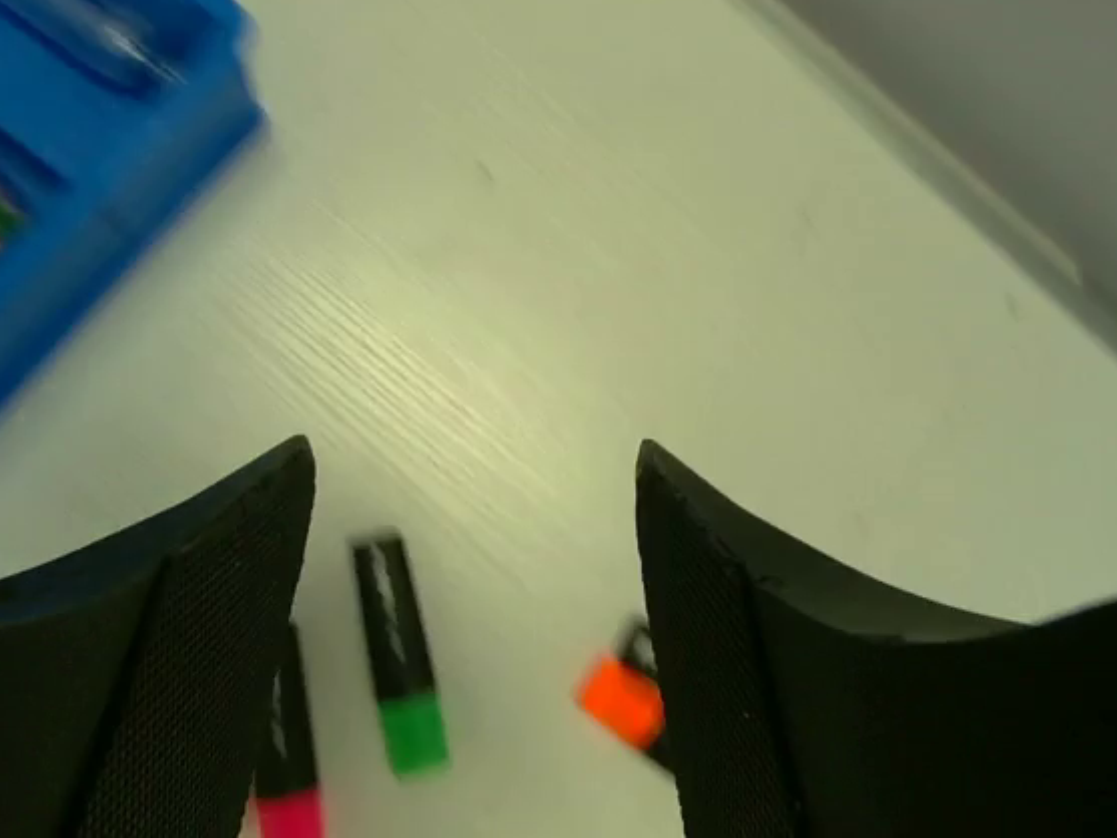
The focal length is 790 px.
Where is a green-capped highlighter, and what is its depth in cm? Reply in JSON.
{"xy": [398, 648], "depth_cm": 34.4}
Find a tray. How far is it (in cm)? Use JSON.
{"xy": [165, 137], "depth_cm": 29.0}
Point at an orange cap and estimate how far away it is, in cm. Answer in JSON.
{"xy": [622, 698], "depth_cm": 35.8}
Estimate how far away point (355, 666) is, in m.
0.354
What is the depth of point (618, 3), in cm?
41.8
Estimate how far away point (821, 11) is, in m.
0.436
